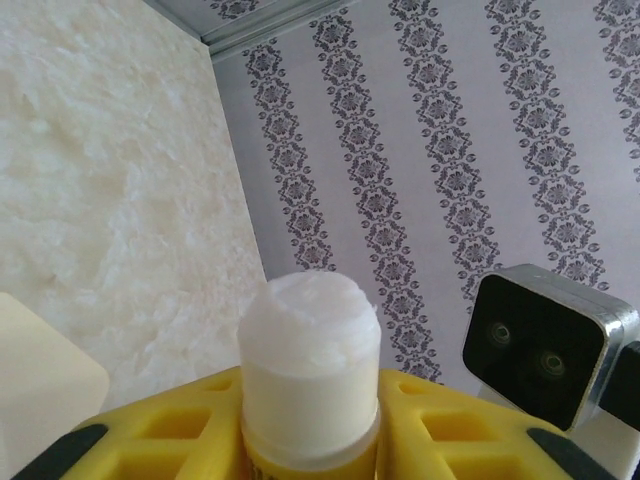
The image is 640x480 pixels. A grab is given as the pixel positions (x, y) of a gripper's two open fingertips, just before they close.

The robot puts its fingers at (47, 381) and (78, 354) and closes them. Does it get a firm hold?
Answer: Yes

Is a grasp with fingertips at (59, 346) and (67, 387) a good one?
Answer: No

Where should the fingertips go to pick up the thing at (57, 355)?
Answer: [[18, 325], [55, 322]]

